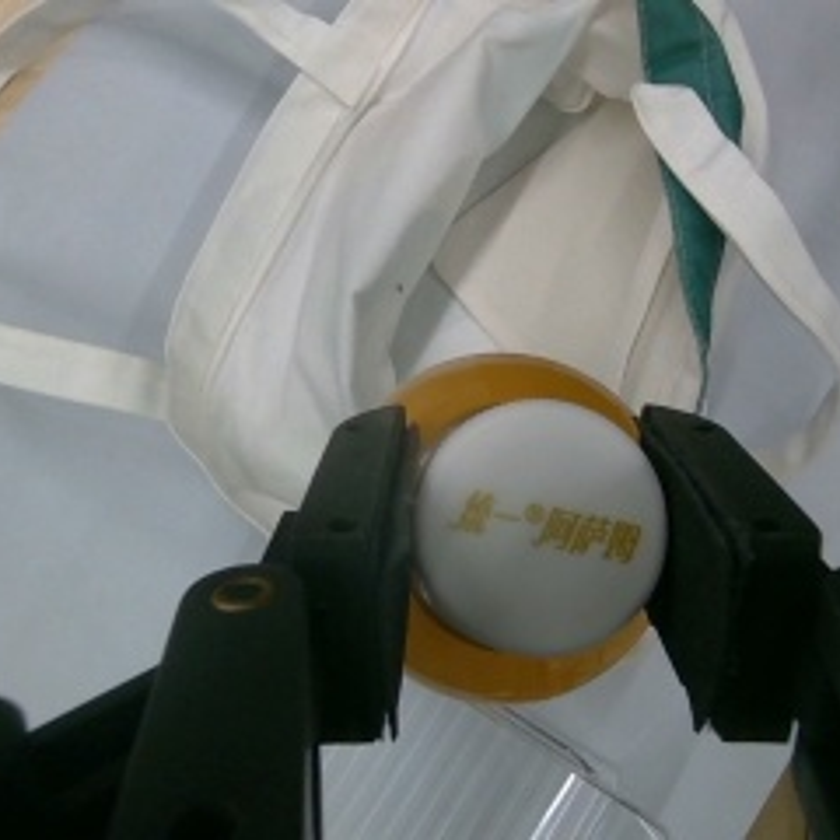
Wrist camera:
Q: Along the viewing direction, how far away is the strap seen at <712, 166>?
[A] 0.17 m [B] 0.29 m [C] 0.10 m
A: [B] 0.29 m
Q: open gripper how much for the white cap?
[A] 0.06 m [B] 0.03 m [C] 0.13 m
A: [B] 0.03 m
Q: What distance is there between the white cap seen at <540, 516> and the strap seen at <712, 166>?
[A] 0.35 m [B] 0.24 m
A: [B] 0.24 m
